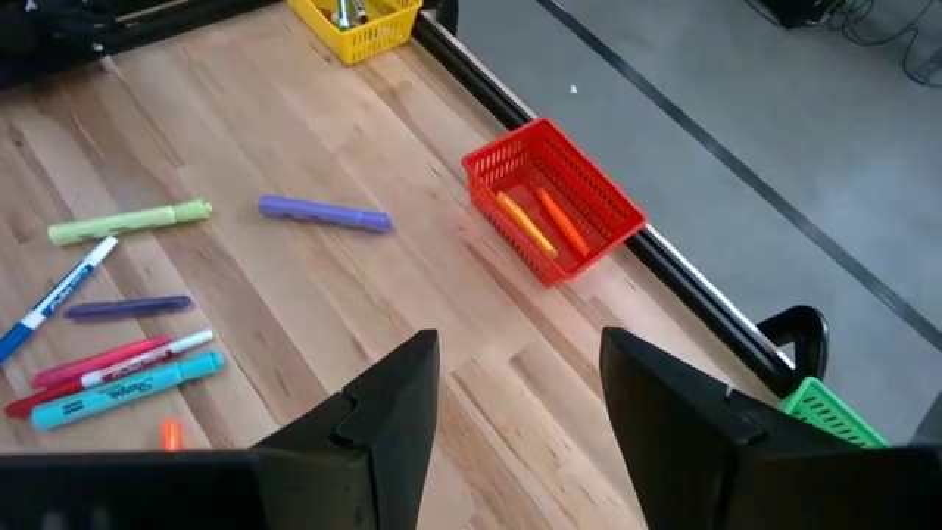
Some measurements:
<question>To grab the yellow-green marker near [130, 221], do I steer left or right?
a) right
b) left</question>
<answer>b</answer>
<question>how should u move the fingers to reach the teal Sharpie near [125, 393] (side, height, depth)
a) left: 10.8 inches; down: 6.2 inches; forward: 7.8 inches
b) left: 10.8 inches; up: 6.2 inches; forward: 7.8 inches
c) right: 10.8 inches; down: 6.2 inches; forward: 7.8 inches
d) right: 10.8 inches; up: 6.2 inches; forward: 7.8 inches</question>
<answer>a</answer>
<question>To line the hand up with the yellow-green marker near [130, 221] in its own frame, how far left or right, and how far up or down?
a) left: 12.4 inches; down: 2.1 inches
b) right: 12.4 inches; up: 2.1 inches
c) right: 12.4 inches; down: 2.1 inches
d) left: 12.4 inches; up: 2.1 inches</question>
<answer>a</answer>
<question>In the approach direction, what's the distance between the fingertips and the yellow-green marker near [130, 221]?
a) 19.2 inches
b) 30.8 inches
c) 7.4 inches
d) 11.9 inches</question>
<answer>d</answer>
